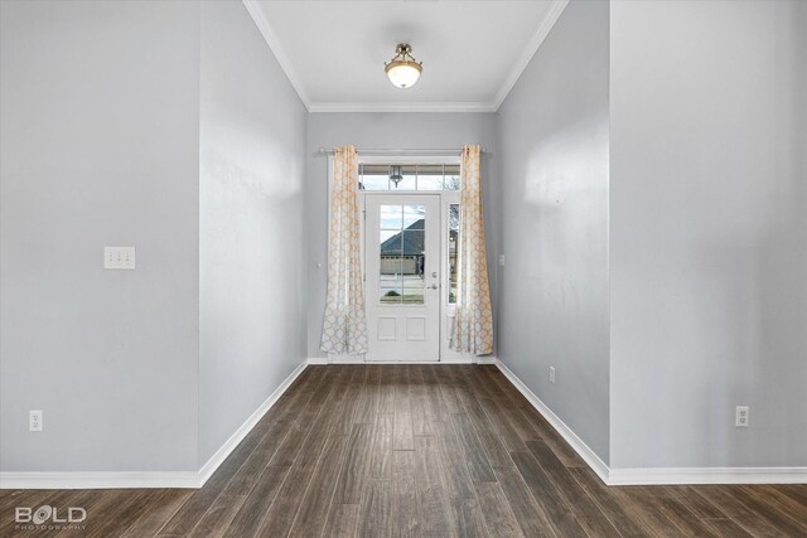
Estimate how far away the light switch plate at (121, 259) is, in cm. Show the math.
Edge pixels: (103, 258), (135, 258)
True span ≈ 16.8 cm
Apparent span = 135 − 103 = 32 px
Focal length ≈ 440 px
Depth = focal length × true span ÷ apparent span = 440 × 16.8 ÷ 32 = 231.0 cm
